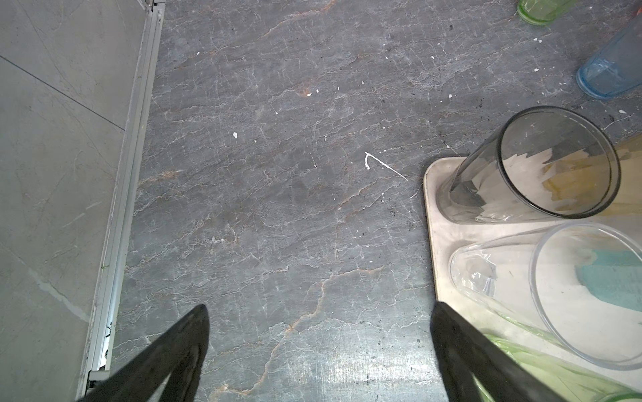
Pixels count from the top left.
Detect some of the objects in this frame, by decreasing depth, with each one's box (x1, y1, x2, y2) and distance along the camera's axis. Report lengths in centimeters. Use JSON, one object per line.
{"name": "white tray", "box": [423, 157, 642, 389], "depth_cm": 29.1}
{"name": "clear plastic cup", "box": [436, 106, 621, 223], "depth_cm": 21.2}

